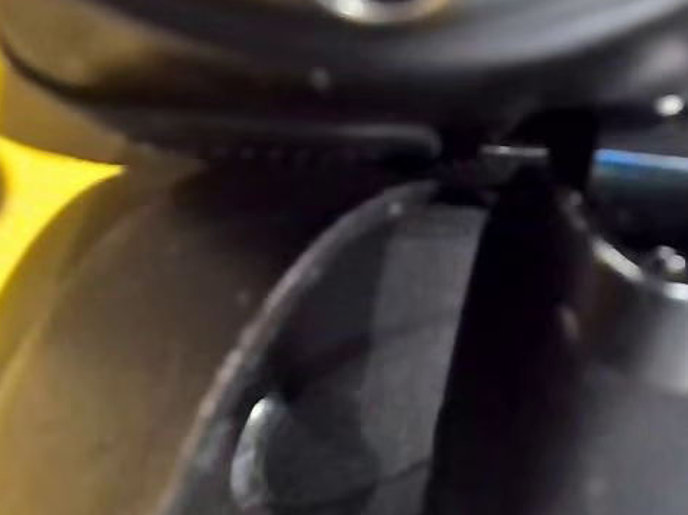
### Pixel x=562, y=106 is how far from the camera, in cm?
5.0

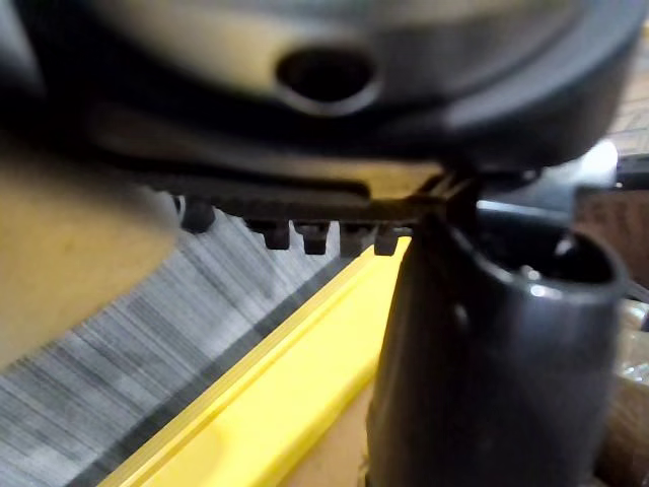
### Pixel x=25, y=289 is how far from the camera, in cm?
6.9

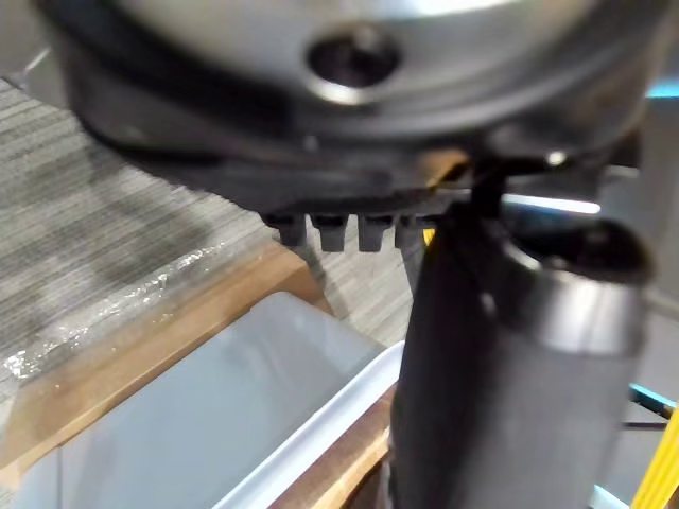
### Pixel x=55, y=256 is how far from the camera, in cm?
56.3

